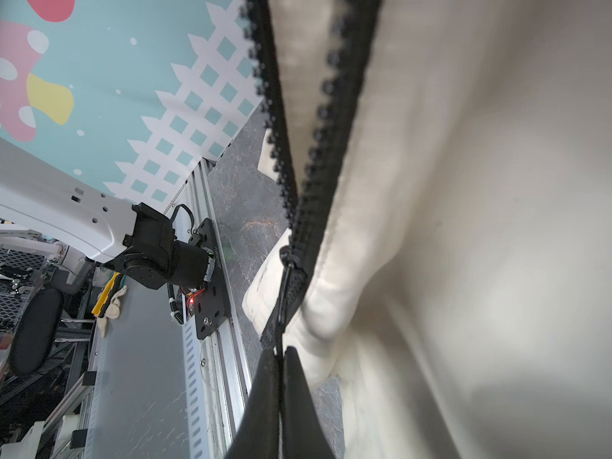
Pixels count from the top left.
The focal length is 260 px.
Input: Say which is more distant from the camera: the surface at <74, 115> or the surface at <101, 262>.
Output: the surface at <74, 115>
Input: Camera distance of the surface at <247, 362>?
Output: 308 mm
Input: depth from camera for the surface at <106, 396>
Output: 522 mm
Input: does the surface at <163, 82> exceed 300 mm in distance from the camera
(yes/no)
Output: yes
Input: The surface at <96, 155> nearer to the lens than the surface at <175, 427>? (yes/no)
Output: no
